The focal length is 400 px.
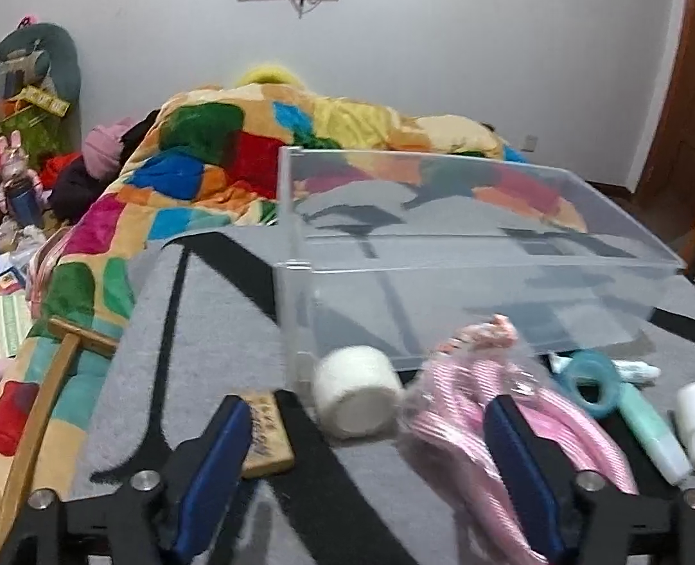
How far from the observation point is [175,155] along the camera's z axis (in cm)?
62.4

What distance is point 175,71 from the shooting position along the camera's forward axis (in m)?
1.39

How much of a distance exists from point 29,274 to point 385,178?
51.9 centimetres

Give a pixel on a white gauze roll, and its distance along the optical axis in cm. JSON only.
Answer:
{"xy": [354, 393], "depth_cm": 15.8}

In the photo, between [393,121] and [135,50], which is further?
[135,50]

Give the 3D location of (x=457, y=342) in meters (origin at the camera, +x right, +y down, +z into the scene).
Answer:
(0.051, 0.028, 0.180)

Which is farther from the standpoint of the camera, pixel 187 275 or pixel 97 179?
pixel 97 179

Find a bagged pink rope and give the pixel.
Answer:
(457, 420)

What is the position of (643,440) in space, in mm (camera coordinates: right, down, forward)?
(159, 84, 156)

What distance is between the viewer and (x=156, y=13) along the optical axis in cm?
120.7

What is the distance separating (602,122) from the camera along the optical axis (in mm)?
1778

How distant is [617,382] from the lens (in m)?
0.18

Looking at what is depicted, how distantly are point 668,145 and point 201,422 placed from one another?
8.387 ft

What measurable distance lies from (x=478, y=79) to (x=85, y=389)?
1882 mm

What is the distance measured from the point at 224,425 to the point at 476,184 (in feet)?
0.95

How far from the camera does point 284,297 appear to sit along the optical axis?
0.530 feet

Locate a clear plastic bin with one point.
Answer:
[473,270]

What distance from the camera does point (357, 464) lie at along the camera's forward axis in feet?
0.53

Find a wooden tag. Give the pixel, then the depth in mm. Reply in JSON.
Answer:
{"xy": [267, 438], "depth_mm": 160}

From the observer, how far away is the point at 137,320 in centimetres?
23.1

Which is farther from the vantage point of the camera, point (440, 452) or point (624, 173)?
point (624, 173)
